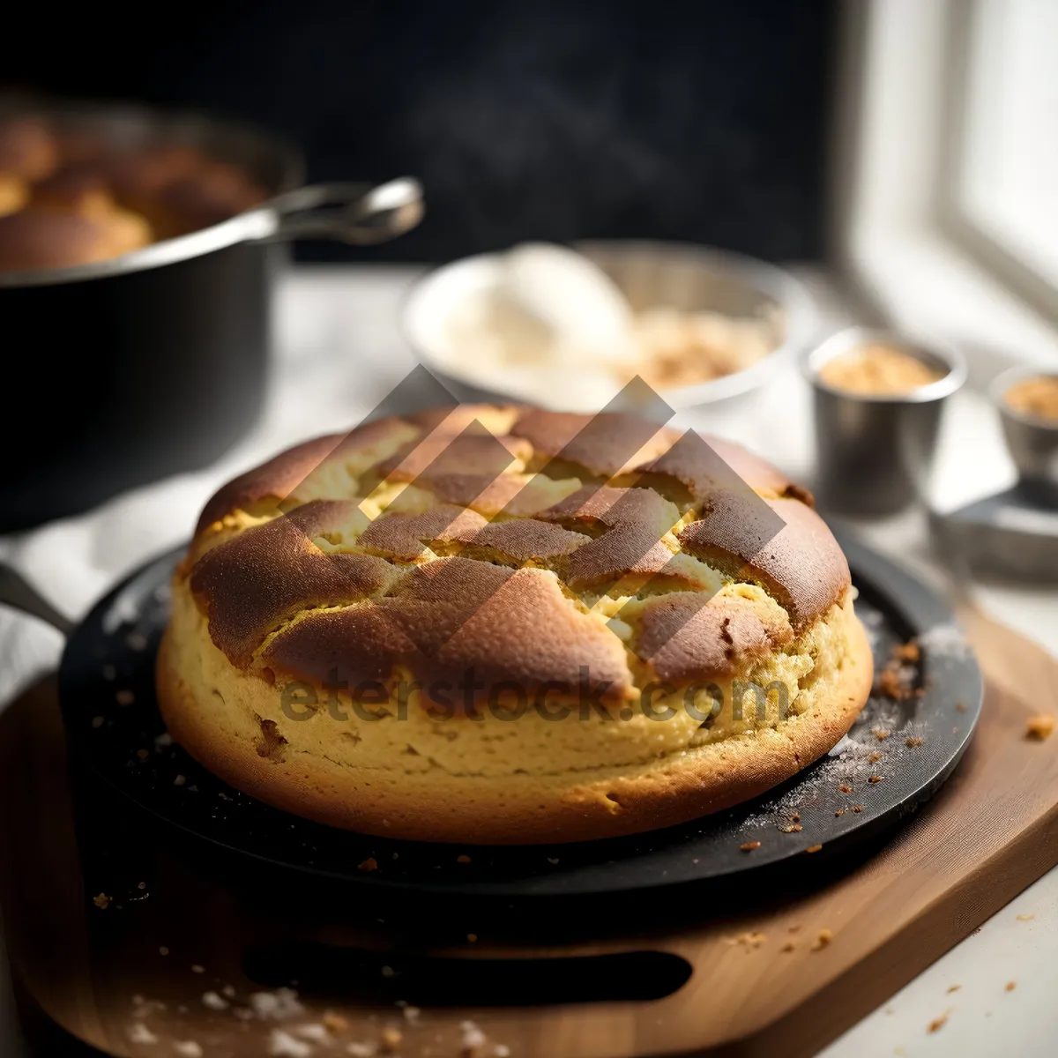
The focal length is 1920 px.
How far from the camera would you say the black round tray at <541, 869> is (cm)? 53.4 cm
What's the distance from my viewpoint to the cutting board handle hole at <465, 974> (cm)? 53.3 cm
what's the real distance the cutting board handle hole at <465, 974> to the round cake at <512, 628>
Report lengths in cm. 9.7 cm
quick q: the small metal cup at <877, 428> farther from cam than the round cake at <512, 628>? yes
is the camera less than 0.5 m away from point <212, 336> no
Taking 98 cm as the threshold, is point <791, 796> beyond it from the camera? no
